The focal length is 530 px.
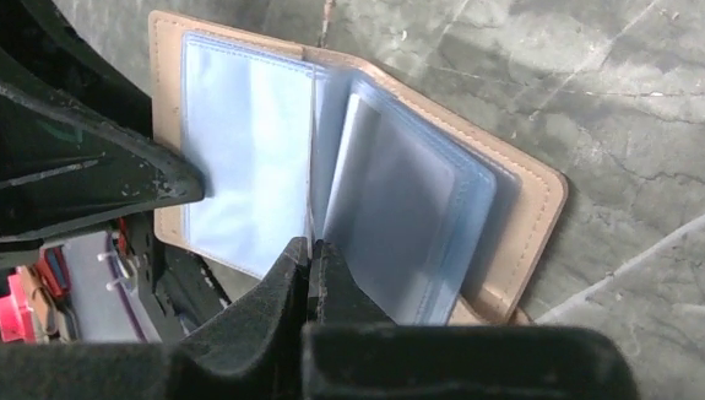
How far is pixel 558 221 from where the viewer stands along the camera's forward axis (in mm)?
134

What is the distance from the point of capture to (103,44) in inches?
16.39

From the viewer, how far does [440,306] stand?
0.161 m

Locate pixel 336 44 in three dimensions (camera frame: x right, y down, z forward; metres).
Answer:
(-0.006, -0.055, 0.187)

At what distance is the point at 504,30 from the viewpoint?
0.440 ft

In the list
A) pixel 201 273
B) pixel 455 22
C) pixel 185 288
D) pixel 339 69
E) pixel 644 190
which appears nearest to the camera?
pixel 644 190

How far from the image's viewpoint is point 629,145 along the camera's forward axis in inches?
4.57

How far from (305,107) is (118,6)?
266 mm

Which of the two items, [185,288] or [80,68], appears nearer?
[80,68]

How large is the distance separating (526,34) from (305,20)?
96 millimetres

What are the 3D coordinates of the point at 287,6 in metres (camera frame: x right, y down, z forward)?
(-0.026, -0.076, 0.206)

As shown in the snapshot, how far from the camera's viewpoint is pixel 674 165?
11.0 cm

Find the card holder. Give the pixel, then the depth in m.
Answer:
[531, 203], 0.135 m

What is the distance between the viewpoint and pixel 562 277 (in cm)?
13.6

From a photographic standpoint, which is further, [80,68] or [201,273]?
[201,273]

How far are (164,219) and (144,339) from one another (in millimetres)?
296

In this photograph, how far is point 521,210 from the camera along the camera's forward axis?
0.138 metres

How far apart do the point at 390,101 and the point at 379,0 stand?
0.032m
